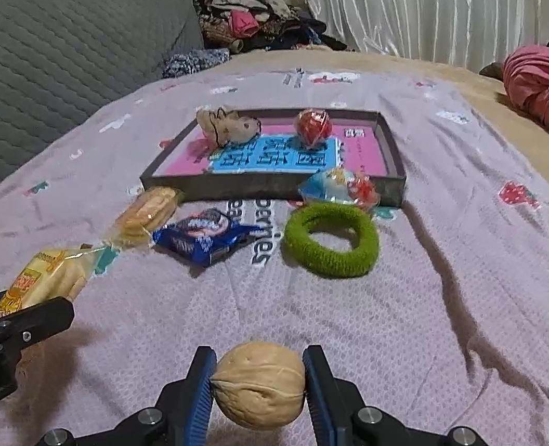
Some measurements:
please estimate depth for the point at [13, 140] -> approximately 57.9 centimeters
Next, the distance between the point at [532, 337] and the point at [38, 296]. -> approximately 32.2 centimeters
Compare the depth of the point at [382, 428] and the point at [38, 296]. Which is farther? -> the point at [38, 296]
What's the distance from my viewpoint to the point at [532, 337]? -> approximately 16.6 centimeters
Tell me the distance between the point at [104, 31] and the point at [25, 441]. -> approximately 122.2 centimeters
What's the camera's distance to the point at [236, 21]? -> approximately 158.7 centimeters
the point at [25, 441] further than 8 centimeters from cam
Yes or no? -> yes
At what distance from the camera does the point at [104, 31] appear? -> approximately 88.3 centimeters
